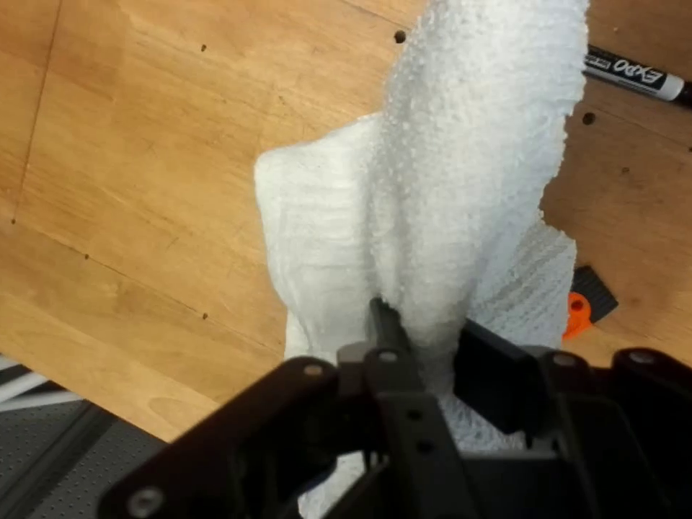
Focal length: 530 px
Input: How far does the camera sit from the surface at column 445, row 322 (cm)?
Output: 14.9 cm
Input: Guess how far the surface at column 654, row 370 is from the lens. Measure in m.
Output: 0.122 m
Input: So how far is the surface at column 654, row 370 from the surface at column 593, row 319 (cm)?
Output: 33.2 cm
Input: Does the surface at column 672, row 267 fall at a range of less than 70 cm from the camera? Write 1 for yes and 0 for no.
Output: 1
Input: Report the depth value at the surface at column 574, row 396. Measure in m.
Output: 0.105 m
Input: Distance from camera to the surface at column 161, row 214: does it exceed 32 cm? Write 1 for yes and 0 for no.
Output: 1
